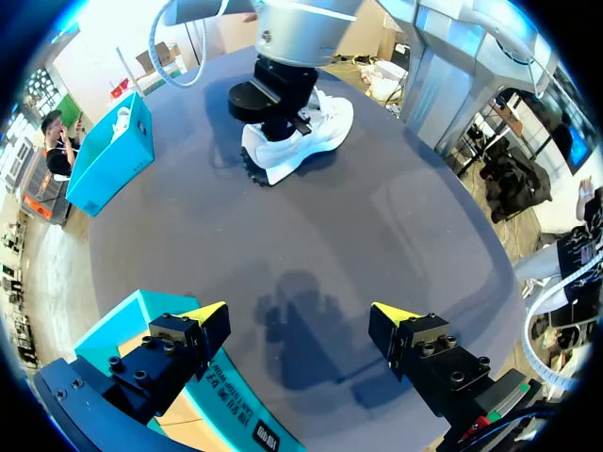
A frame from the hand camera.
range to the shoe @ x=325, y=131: 35.4 cm.
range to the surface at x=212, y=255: 33.1 cm.
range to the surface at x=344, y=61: 195.6 cm.
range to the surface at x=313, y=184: 37.6 cm.
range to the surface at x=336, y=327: 28.6 cm.
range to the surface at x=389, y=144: 41.3 cm.
